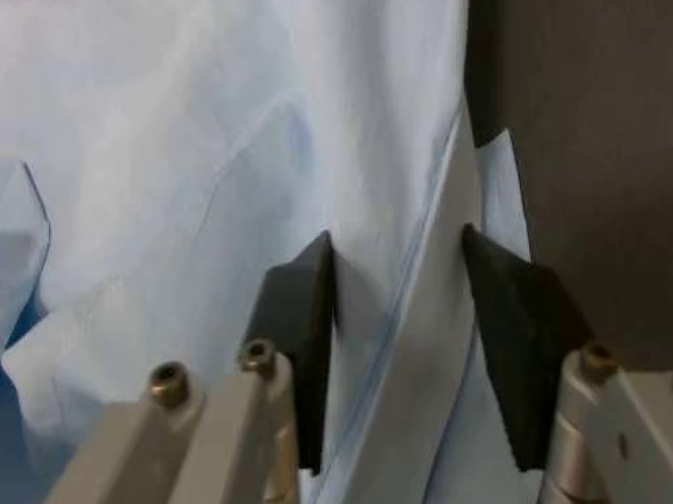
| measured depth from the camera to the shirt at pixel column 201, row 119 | 19.1 centimetres |
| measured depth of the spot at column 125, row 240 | 19.9 centimetres |
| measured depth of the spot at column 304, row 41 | 14.9 centimetres |
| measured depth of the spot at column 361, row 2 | 14.6 centimetres |
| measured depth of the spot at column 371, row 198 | 14.1 centimetres |
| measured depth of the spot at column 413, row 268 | 13.8 centimetres |
